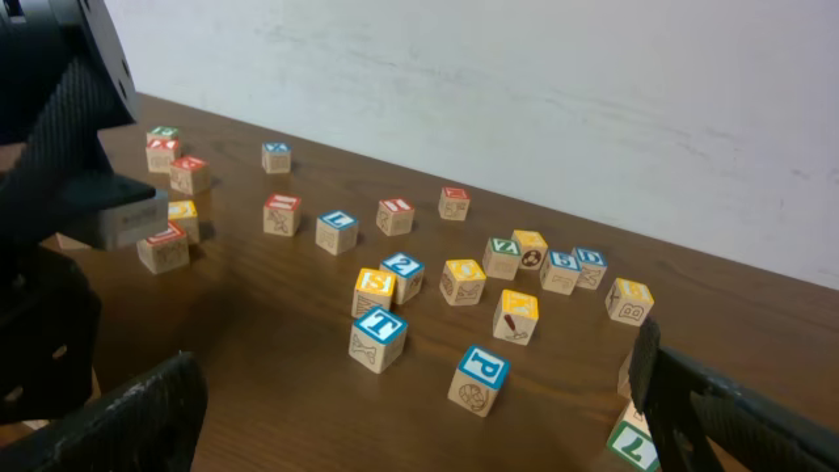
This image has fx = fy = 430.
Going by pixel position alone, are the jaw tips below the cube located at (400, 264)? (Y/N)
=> Y.
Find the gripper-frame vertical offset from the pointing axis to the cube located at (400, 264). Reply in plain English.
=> The TCP, moving up or down in the tool frame to center on the cube located at (400, 264), needs to go 107 mm down.
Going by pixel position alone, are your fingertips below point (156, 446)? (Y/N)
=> N.
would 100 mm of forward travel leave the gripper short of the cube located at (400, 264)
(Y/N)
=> Y
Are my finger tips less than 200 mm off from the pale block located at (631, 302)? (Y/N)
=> N
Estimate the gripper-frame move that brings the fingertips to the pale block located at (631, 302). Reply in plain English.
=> In the end effector's own frame, reaching the pale block located at (631, 302) takes a move of 203 mm right, 155 mm down and 270 mm forward.
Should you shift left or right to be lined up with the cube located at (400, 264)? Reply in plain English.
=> Horizontally, the cube located at (400, 264) is offset from the gripper to the left.
